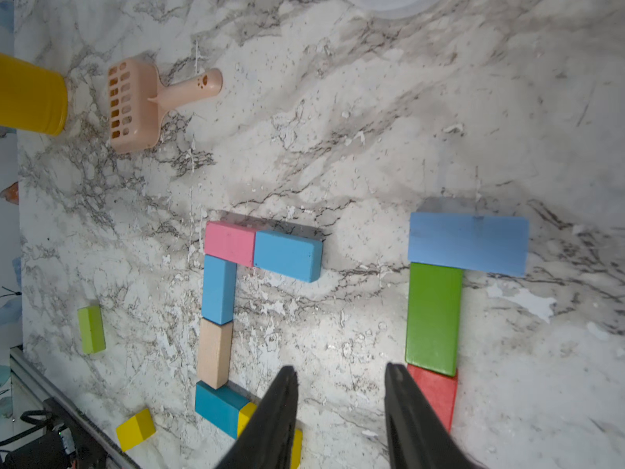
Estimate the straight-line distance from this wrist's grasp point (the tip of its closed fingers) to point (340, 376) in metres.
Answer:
0.122

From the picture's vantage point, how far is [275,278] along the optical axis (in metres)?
0.233

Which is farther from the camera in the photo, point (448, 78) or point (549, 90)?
point (448, 78)

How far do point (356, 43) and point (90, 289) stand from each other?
475 millimetres

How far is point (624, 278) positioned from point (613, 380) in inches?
1.92

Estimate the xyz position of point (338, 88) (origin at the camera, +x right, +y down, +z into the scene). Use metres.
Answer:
(0.020, -0.100, 0.192)

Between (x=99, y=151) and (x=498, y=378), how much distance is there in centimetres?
49.9

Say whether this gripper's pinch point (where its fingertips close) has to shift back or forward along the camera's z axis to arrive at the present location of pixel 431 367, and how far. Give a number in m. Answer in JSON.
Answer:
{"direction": "forward", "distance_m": 0.059}

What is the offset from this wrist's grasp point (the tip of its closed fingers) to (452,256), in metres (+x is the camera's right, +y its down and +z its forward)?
(0.072, -0.038, 0.049)

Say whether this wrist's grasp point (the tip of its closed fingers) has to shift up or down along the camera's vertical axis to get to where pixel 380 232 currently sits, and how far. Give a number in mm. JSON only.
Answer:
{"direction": "up", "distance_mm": 51}

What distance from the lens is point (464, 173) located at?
0.498 ft

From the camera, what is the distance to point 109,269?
385 mm

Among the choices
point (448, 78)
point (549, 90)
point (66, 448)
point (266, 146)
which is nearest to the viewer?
point (549, 90)

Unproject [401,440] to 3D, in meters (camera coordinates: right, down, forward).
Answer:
(0.025, 0.053, 0.070)

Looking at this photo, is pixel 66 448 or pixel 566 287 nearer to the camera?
pixel 566 287

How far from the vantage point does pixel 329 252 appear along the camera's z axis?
0.203 metres

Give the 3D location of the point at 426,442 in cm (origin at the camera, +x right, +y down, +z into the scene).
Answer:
(2.7, 4.6, 6.1)

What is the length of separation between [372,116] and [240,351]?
22.8 centimetres

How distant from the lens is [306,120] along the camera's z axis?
0.683ft

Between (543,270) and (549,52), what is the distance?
10.9cm

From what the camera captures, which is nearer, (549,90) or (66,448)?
(549,90)

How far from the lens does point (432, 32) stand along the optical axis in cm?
15.7

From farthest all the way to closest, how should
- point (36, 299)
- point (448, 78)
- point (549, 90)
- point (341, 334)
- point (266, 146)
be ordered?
point (36, 299)
point (266, 146)
point (341, 334)
point (448, 78)
point (549, 90)

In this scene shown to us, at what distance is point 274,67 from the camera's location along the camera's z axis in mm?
222

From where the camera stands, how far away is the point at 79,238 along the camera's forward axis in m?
0.428

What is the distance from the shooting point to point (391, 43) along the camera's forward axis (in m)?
0.171

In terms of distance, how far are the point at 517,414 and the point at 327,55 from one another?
25.2 centimetres
